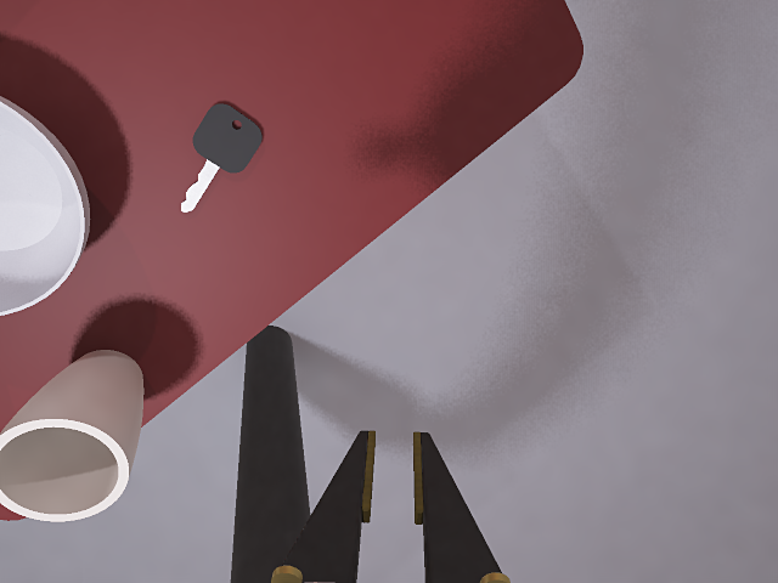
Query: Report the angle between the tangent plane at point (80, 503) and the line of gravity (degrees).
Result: about 1 degree
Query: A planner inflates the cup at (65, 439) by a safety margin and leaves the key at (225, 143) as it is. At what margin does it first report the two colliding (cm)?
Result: about 7.6 centimetres
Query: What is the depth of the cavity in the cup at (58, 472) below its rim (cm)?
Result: about 6.3 centimetres
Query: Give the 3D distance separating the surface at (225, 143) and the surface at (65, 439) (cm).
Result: about 15.0 centimetres
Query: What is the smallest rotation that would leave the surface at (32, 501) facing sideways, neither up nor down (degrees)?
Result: about 1 degree
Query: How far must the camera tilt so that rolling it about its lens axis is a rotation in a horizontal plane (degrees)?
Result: about 26 degrees
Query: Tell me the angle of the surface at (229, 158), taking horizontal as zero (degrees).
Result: about 0 degrees
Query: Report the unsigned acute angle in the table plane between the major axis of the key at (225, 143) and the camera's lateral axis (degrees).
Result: about 53 degrees
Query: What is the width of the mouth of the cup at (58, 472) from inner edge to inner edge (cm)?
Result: about 4.1 centimetres
